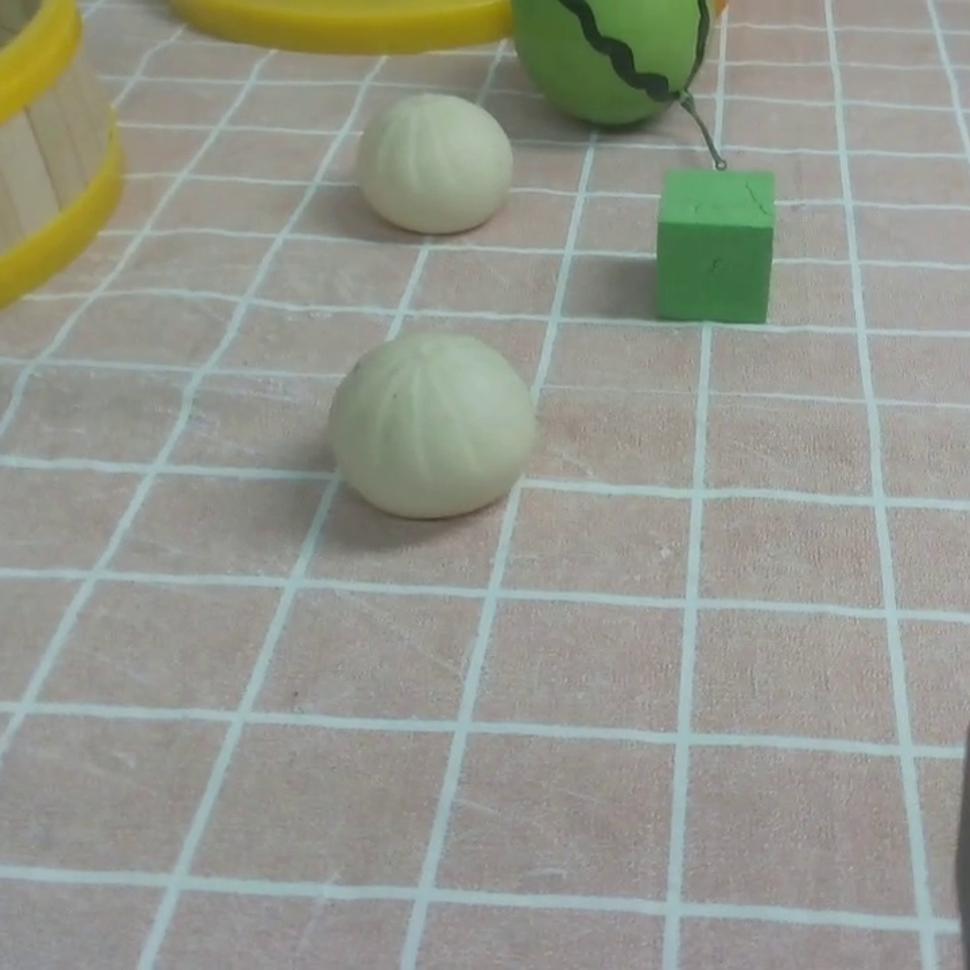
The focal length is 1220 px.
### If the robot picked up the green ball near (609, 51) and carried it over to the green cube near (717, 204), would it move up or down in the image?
down

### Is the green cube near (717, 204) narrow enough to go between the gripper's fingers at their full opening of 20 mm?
no

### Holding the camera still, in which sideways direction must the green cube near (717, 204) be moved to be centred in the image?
left

